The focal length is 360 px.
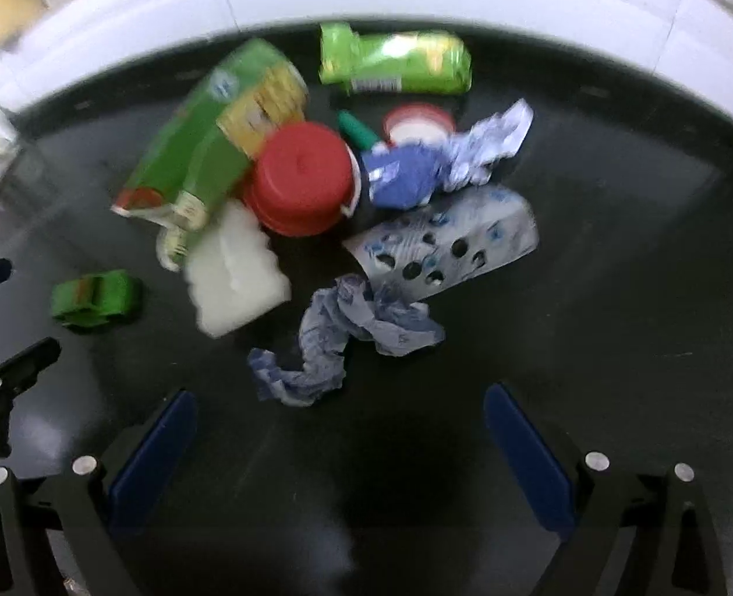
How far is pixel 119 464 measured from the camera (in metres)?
0.06

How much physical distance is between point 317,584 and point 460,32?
0.42m

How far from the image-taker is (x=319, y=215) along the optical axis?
0.611 ft

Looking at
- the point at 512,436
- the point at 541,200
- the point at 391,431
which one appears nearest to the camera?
the point at 512,436

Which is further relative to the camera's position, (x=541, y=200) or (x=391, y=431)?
(x=541, y=200)

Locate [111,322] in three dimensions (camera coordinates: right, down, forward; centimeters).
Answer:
(-17.9, 1.8, 20.5)

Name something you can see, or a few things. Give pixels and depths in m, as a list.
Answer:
- red lid [303,178]: 0.173 m
- green carton [212,134]: 0.155 m
- white plastic bottle [236,274]: 0.178 m
- black counter [602,350]: 0.177 m
- perforated wrapper [451,248]: 0.184 m
- green snack bag [393,59]: 0.239 m

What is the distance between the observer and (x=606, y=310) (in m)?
0.19

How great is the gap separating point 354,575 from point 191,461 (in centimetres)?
10.9

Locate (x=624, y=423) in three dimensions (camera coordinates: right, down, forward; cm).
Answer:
(15.2, 7.3, 15.9)

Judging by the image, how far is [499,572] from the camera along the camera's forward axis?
0.14 metres

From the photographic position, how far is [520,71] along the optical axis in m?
0.27

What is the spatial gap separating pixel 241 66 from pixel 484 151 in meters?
0.15

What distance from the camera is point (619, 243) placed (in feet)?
0.66

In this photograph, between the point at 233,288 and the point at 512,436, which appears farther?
the point at 233,288

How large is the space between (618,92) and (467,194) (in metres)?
0.25

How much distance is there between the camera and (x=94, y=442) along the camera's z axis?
0.17 metres

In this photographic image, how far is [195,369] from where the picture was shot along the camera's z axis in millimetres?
190
